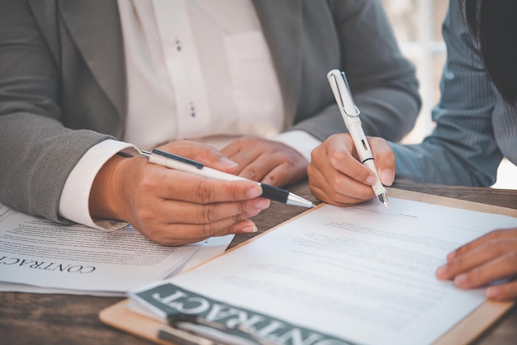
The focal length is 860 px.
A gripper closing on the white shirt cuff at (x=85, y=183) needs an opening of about 7.4 centimeters.
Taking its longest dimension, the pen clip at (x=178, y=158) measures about 4.0 centimeters.
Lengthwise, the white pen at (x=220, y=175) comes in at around 13.7 centimeters.
